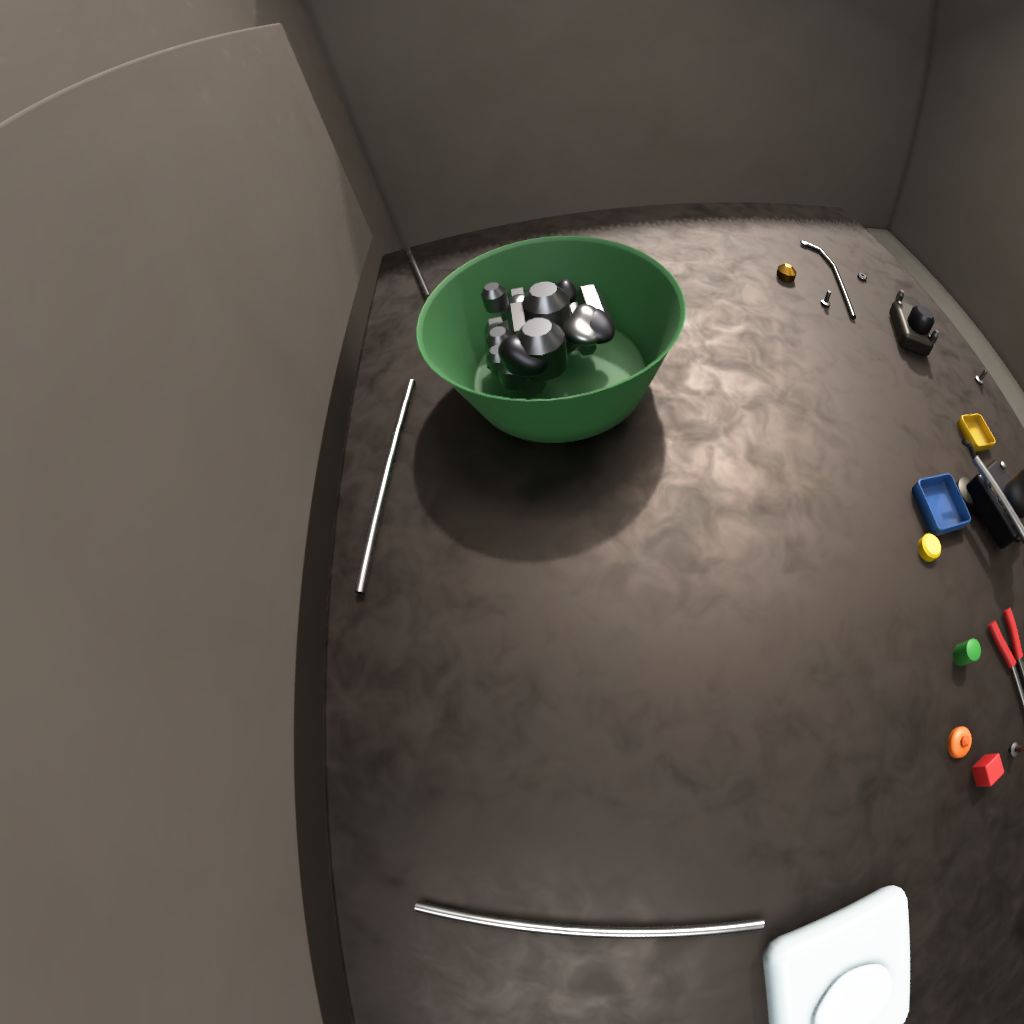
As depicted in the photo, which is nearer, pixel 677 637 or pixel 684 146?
pixel 677 637

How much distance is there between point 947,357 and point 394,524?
3.825 feet

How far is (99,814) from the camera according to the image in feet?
0.74

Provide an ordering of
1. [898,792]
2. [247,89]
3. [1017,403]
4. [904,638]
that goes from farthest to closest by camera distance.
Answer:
[1017,403] → [247,89] → [904,638] → [898,792]

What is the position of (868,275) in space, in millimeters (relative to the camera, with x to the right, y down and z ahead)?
(861, -571, 789)

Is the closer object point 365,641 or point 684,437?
point 365,641

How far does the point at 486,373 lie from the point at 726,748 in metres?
0.69

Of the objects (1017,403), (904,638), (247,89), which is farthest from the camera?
(1017,403)

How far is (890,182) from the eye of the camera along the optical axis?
5.436 ft

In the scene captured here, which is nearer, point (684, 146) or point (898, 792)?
point (898, 792)

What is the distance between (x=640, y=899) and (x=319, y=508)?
109.1cm

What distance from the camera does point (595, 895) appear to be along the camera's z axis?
1.336 ft

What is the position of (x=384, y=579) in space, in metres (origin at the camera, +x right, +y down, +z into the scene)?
(-0.184, 0.097, 0.651)

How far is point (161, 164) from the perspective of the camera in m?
0.36

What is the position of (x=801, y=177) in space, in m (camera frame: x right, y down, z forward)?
(1.634, -1.888, 1.786)

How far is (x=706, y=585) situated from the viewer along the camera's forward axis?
56.2 centimetres

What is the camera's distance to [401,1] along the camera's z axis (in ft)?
3.40

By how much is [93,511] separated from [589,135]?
241.2 cm

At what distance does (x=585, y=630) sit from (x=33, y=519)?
0.60 m

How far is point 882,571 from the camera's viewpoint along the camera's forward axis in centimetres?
51.1

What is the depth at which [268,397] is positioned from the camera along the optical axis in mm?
635

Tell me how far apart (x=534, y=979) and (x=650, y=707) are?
388mm

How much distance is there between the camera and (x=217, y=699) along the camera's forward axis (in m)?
0.43
